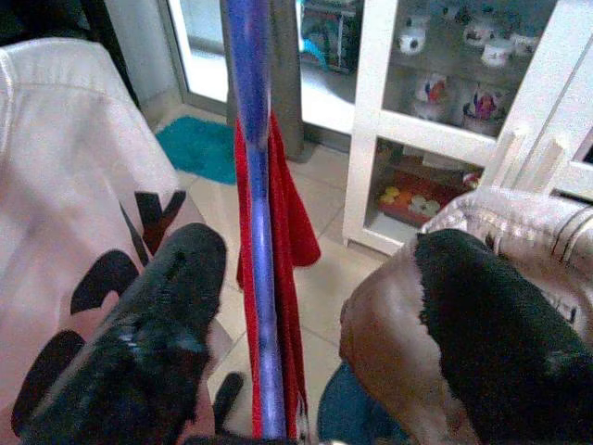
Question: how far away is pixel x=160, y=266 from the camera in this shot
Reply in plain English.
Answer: Maybe 0.077m.

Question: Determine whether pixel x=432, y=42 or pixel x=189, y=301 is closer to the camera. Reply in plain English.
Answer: Pixel x=189, y=301 is closer to the camera.

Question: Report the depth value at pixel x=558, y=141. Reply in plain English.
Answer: 0.636m, roughly.

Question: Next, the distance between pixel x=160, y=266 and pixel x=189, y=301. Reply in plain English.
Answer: About 0.010m apart.

